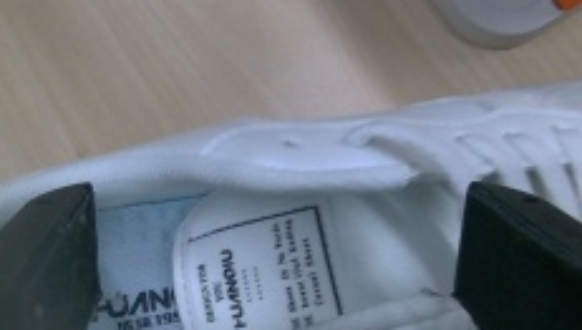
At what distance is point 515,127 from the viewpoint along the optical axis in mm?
151

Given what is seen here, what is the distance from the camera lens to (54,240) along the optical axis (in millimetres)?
78

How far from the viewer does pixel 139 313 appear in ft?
0.546

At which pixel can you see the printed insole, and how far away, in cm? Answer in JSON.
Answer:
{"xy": [263, 288], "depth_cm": 14.6}

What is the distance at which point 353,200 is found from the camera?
151 millimetres

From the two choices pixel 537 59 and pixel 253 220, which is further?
pixel 537 59

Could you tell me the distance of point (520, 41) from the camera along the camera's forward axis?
22.9cm

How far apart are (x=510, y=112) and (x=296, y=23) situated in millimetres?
107

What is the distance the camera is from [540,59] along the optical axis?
234 millimetres

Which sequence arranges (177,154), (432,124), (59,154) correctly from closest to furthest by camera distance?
(177,154)
(432,124)
(59,154)

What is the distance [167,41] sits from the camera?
232mm

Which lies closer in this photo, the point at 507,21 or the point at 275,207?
the point at 275,207

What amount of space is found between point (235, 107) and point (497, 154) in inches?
4.58

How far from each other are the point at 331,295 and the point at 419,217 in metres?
0.030

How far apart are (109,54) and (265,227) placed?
4.95 inches

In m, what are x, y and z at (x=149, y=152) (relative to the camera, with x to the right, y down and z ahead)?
(-0.033, -0.003, 0.127)

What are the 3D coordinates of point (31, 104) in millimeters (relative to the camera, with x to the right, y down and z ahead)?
(-111, -26, 225)

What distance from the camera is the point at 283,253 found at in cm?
14.8
